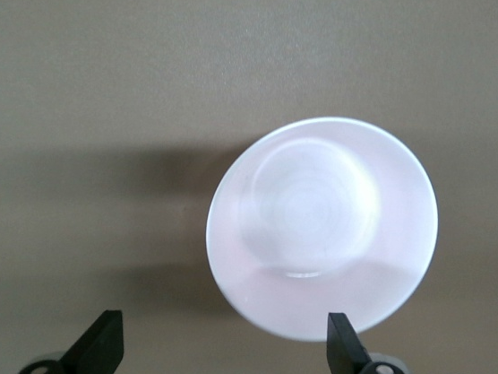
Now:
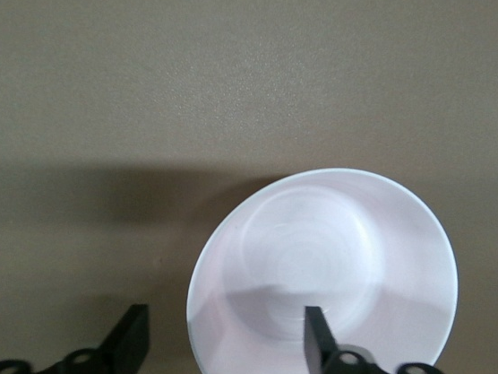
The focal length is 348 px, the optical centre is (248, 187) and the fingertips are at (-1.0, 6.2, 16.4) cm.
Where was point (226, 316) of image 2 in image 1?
[244, 255]
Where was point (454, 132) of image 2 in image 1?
[443, 82]
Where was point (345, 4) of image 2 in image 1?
out of view
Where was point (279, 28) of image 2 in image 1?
out of view
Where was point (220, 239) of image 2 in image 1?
[233, 188]
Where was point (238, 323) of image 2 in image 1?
[255, 260]
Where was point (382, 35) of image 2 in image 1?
out of view
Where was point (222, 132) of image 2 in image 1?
[230, 95]
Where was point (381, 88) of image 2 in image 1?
[371, 45]
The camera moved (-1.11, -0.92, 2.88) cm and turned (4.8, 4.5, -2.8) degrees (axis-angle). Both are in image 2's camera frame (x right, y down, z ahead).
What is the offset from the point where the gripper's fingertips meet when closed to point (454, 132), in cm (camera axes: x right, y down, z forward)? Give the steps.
Match in image 1: (443, 82)
Lens distortion: small
With the camera's turn undone = (443, 82) rotated by (-4.8, -4.5, 2.8) degrees = (409, 125)
Disparity in x = 409 - 454 = -45 px
Pixels from centre = 409 - 248 = 161 px
Depth = (focal length × move right - pixels from centre × move ahead) / disparity = (348 × (-1.11) - 161 × 2.88) / (-45) = (-386.28 - 463.68) / (-45) = -849.96 / (-45) = 18.9 cm
Right of the camera = (x - centre x) × depth / focal length = (454 - 248) × 18.9 / 348 = 11.2 cm
Down from the camera = (y - centre y) × depth / focal length = (132 - 187) × 18.9 / 348 = -3.0 cm
Offset = (right, down, depth) - fingertips = (11.2, -3.0, 18.9) - (-1.0, 6.2, 16.4) = (12.2, -9.2, 2.5) cm
Would closing now pinch that exact spot? no
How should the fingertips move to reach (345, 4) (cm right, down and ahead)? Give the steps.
Match in image 1: out of view, so can't triangulate
Depth by eye ≈ 16.9 cm
Right of the camera = (x - centre x) × depth / focal length = (345 - 248) × 16.9 / 348 = 4.7 cm
Down from the camera = (y - centre y) × depth / focal length = (4 - 187) × 16.9 / 348 = -8.9 cm
Offset = (right, down, depth) - fingertips = (4.7, -8.9, 16.9) - (-1.0, 6.2, 16.4) = (5.7, -15.1, 0.5) cm
Would closing now pinch that exact spot? no
